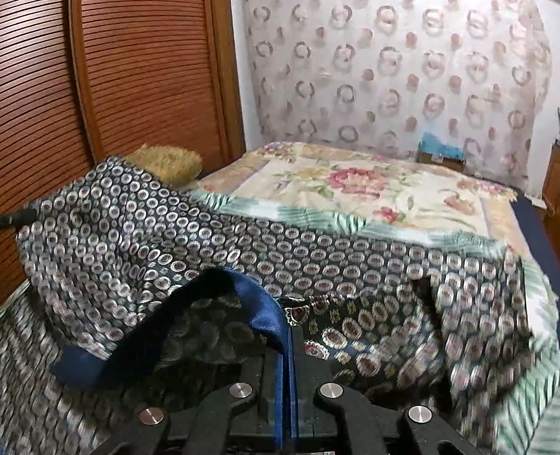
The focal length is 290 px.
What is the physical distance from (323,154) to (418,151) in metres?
0.82

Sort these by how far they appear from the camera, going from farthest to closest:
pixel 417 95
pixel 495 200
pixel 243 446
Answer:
pixel 417 95 → pixel 495 200 → pixel 243 446

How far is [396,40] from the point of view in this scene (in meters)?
1.54

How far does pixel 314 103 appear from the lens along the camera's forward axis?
80.06 inches

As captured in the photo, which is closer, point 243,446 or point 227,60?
point 243,446

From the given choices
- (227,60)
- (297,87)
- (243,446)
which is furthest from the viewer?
(297,87)

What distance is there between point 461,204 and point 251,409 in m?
1.14

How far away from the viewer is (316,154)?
141.2cm

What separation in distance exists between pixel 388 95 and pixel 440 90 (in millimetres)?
373

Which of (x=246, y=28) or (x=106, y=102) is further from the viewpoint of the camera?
(x=246, y=28)

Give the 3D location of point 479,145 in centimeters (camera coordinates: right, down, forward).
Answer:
(135.6, -61.1, 157.6)

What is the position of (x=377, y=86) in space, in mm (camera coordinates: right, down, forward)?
(665, -1005, 1764)

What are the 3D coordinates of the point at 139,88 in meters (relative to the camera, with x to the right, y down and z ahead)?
(-0.511, -0.533, 0.889)

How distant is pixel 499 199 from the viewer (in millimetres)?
988

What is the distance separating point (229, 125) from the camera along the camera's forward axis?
55.24 inches

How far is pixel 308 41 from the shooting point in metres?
1.81

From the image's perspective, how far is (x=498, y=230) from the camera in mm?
799

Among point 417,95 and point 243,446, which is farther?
point 417,95

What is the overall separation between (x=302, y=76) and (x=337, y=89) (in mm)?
292

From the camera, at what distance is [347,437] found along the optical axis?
0.157 ft

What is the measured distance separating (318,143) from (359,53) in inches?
30.79

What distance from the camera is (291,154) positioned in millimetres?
1408

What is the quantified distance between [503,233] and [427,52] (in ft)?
4.60
